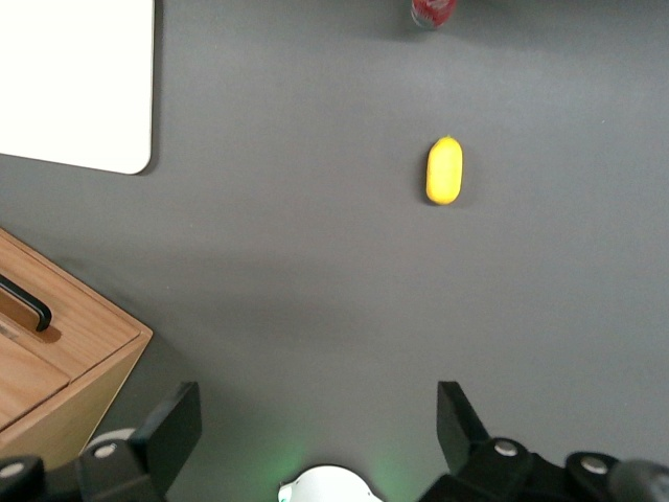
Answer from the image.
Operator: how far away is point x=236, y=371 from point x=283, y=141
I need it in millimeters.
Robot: 374 millimeters
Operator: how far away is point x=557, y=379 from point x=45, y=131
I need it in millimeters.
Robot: 855 millimeters
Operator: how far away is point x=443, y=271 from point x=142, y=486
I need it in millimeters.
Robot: 545 millimeters
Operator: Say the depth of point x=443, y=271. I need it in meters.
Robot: 0.588 meters
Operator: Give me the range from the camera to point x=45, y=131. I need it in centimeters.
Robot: 59.0 centimeters
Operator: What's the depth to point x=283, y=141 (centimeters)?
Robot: 56.4 centimeters
